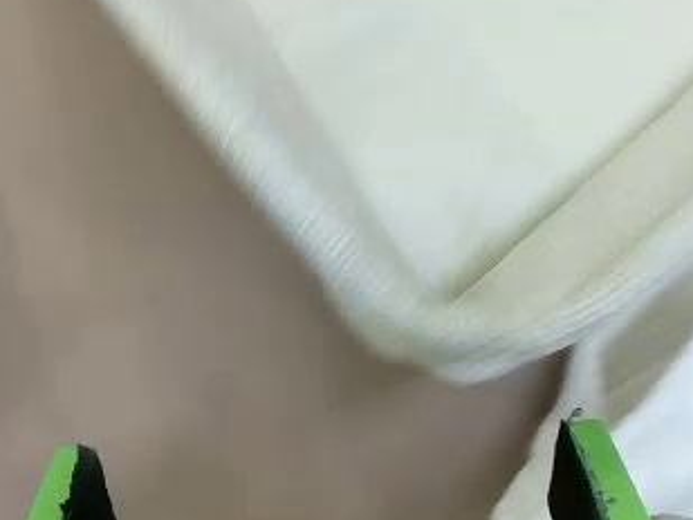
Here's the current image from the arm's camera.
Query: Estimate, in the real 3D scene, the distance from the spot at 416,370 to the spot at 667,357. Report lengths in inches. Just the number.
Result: 3.6
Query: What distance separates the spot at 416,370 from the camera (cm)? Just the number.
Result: 25.1
